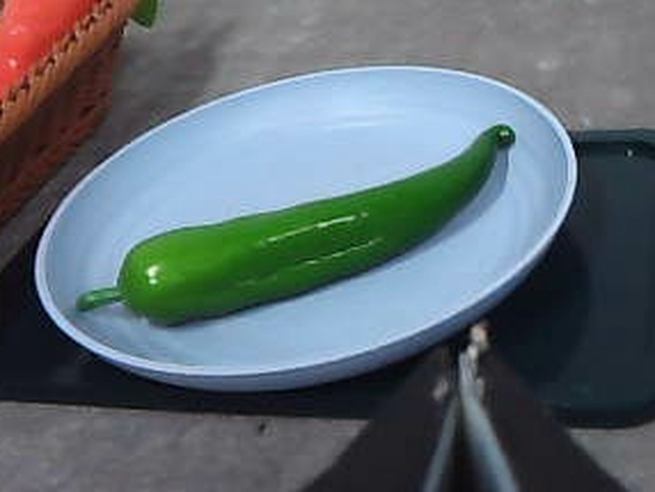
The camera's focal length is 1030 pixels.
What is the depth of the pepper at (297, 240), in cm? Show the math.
Actual span ≈ 15.1 cm
Edges: (84, 310), (483, 181)
Apparent span = √((483 - 84)² + (310 - 181)²) = 419 px
Distance from the camera = focal length · actual span / apparent span = 1030 · 15.1 / 419 = 37.1 cm
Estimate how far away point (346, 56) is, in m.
0.556
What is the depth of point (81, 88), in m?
0.481
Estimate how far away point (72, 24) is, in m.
0.485
